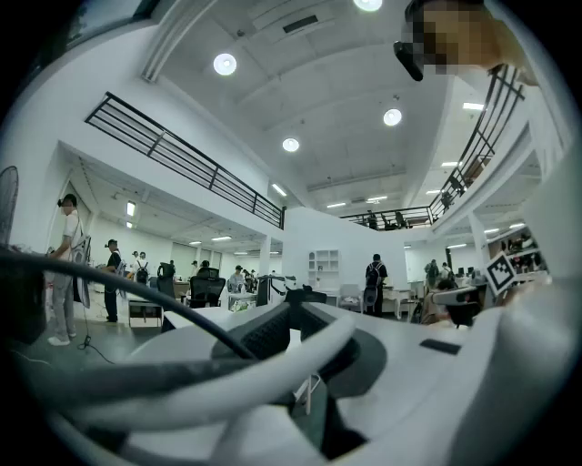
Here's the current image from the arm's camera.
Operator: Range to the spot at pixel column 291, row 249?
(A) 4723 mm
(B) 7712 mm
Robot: A
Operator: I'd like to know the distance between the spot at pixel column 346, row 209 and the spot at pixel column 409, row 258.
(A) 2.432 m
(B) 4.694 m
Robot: B
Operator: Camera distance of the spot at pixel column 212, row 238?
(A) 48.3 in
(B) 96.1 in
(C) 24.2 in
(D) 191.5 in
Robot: D
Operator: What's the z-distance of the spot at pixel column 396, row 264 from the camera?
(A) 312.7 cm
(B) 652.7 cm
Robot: A
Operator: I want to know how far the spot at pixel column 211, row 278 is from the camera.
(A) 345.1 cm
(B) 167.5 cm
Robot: B
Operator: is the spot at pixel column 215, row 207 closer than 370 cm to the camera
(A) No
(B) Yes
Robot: B
